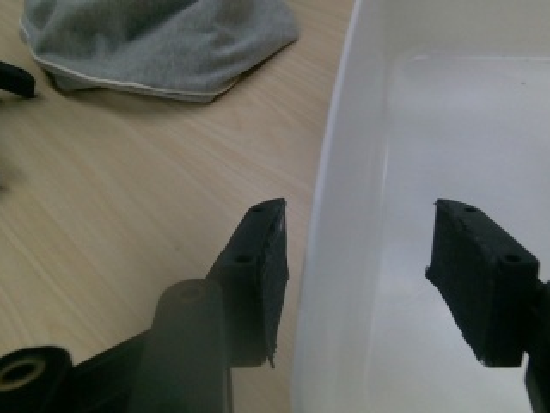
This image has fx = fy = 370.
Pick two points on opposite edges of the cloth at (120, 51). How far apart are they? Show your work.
Real size ~ 19.4 cm
Endpoints: (31, 51), (275, 51)
Size in the image = 275 - 31 = 244 px
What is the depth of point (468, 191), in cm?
22.2
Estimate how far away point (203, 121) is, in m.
0.275
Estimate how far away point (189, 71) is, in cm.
26.7
